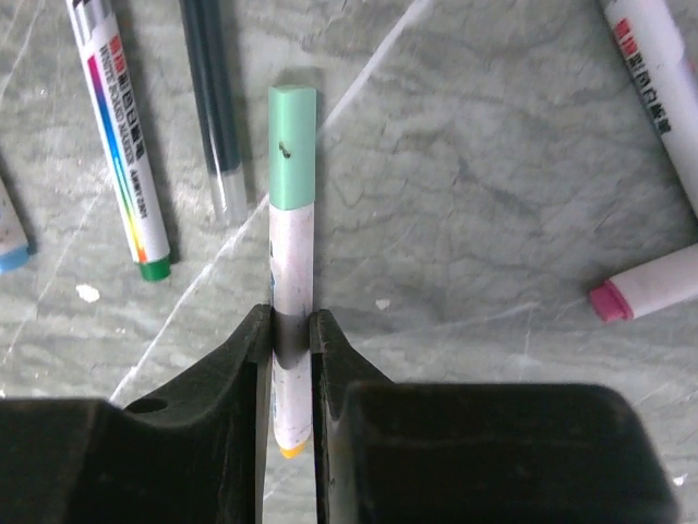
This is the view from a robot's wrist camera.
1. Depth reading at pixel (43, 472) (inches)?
1.2
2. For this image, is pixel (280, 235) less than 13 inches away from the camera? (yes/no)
Yes.
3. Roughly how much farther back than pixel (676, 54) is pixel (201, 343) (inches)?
2.1
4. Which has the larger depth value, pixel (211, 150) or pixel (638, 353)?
pixel (638, 353)
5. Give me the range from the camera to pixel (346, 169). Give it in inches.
5.2
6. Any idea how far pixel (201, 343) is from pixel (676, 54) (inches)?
6.0
